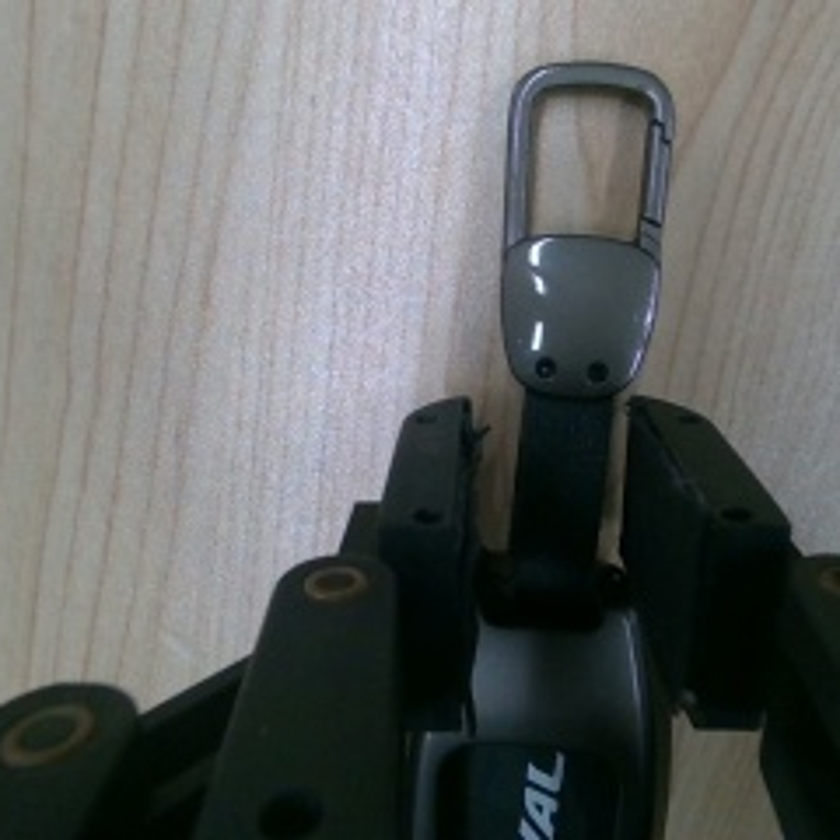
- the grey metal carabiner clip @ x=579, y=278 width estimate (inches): 0.8
